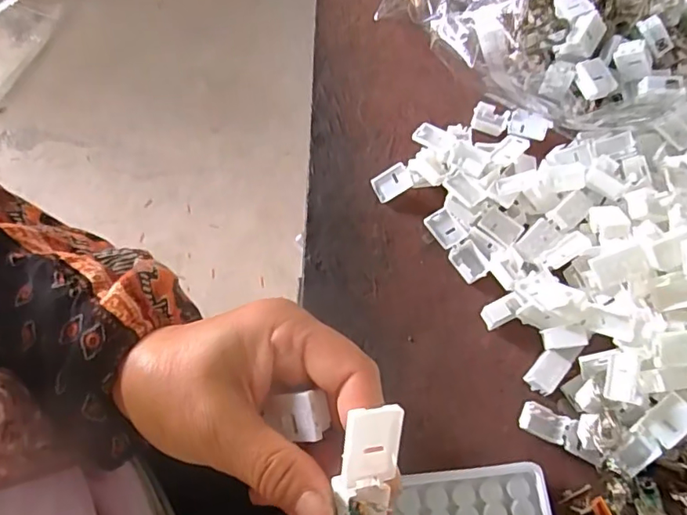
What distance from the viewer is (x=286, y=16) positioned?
4.427 ft

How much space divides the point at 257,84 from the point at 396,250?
3.405ft

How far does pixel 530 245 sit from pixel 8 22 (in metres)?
1.635

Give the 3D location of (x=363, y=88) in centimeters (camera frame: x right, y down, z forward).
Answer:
(1.6, -13.7, 42.0)

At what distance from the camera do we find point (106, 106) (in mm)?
1283

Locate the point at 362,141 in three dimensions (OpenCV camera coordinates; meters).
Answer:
(0.015, -0.090, 0.403)

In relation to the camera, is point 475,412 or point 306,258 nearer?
point 475,412

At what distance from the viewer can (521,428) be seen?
324mm

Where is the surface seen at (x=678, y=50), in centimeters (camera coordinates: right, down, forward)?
(25.0, -15.5, 38.6)

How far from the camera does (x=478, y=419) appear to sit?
328 millimetres

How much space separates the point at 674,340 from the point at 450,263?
13.9 cm

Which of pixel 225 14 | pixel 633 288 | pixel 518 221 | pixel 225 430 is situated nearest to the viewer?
pixel 225 430

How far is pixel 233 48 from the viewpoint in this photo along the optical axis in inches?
52.49

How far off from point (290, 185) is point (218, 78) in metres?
0.334

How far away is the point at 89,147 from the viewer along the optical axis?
122.0 cm

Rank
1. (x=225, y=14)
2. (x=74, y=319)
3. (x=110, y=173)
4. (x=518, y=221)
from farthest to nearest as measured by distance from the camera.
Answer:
(x=225, y=14) > (x=110, y=173) > (x=518, y=221) > (x=74, y=319)

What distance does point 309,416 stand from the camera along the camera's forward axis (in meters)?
0.201

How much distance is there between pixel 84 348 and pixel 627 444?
295 millimetres

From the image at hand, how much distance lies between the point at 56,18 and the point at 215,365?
155.7 cm

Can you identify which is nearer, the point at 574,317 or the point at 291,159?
the point at 574,317

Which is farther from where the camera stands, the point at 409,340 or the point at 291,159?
the point at 291,159

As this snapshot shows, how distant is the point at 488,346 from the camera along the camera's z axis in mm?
346

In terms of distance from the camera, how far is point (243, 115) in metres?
1.264
